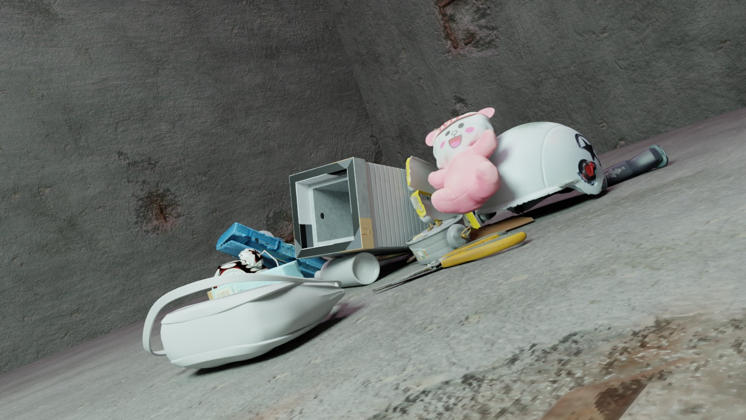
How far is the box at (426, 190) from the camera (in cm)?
99.5
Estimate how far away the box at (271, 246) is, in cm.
106.9
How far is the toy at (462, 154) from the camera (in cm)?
92.4
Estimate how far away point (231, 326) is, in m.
0.612
